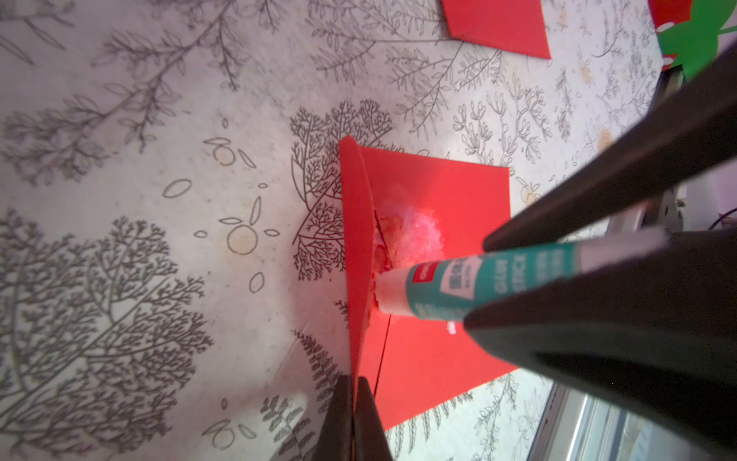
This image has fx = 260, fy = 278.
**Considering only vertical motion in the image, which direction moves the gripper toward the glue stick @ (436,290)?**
up

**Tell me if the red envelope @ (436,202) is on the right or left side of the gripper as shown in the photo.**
right

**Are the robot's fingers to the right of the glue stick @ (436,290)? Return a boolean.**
false

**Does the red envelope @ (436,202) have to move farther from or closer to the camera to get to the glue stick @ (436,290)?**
closer

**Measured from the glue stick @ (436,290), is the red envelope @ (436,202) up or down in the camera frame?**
up

